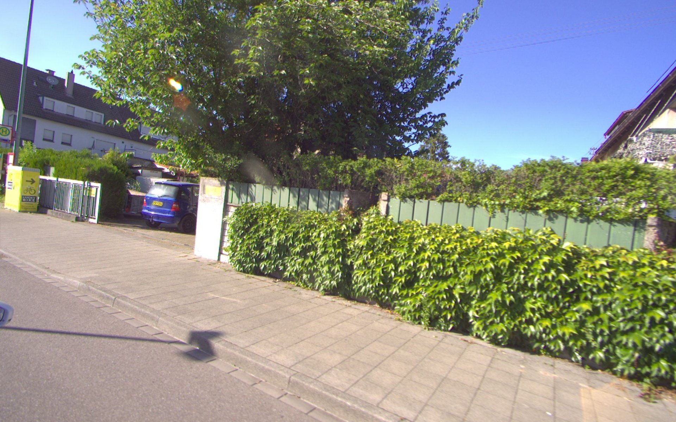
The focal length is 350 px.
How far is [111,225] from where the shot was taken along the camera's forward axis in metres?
11.3

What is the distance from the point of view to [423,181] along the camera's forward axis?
16.6 feet

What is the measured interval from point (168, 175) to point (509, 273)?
22960 mm

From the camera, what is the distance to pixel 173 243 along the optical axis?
910cm

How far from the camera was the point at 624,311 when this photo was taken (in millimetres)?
3597

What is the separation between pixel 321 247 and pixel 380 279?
1131 millimetres

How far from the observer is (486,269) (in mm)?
4363

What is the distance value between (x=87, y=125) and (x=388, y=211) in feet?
139

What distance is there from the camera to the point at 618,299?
12.0 feet

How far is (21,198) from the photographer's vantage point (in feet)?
39.2

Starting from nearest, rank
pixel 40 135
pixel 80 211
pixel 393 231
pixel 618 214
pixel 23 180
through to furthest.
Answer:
pixel 618 214 < pixel 393 231 < pixel 80 211 < pixel 23 180 < pixel 40 135

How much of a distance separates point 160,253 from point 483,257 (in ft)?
22.0

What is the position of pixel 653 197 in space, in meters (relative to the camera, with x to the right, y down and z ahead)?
(3.40, -0.24, 3.76)

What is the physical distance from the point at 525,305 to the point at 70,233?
420 inches

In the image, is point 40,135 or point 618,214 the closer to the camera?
point 618,214

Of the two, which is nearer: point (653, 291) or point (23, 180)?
point (653, 291)

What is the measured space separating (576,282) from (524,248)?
64 centimetres

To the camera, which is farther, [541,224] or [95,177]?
[95,177]

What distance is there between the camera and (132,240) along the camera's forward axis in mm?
8920

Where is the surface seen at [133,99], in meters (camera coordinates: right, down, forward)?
(-4.28, -2.43, 7.24)

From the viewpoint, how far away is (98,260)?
6.70m

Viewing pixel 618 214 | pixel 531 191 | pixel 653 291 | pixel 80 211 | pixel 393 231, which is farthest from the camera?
pixel 80 211

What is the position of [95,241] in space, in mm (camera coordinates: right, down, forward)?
(-5874, 493, 8367)
